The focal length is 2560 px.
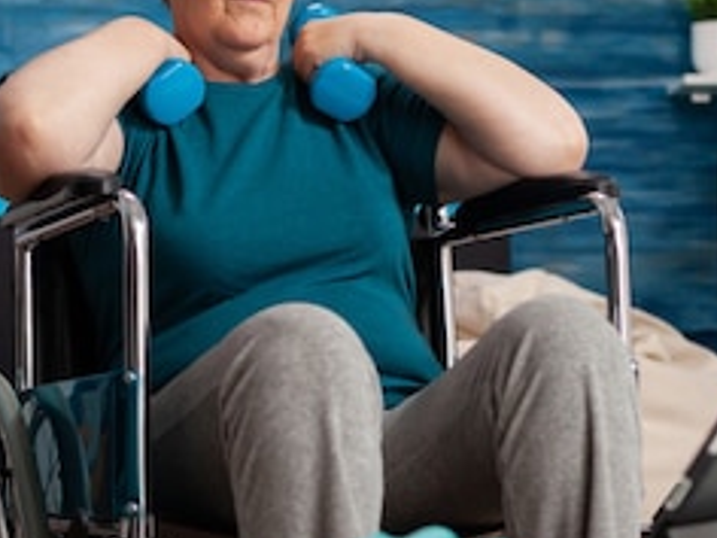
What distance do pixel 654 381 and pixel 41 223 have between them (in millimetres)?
2285

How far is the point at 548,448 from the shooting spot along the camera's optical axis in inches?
79.8

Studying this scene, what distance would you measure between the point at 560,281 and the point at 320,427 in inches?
113

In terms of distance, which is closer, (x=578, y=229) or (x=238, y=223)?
(x=238, y=223)

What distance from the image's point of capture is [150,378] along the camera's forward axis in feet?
7.53

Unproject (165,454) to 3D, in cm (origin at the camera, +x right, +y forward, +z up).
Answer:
(-18, 233, -17)

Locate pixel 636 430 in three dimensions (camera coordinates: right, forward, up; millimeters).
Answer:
(223, 2052, -129)

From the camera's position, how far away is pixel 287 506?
198 cm

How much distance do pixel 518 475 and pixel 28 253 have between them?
650 mm

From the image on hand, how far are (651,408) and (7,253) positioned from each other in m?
1.33

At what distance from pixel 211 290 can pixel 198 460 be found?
0.90ft

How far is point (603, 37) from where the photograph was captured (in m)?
5.41

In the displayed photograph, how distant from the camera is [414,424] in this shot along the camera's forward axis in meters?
2.23

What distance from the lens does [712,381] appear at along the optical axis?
4.59 m

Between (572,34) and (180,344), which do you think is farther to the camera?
(572,34)

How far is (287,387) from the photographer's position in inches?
78.8

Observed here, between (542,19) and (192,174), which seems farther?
(542,19)

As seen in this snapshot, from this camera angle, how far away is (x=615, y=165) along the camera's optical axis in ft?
17.8

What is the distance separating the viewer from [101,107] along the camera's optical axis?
8.08 feet

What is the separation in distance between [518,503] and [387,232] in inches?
23.9

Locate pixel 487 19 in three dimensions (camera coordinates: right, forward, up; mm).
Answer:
(272, 5402, 525)
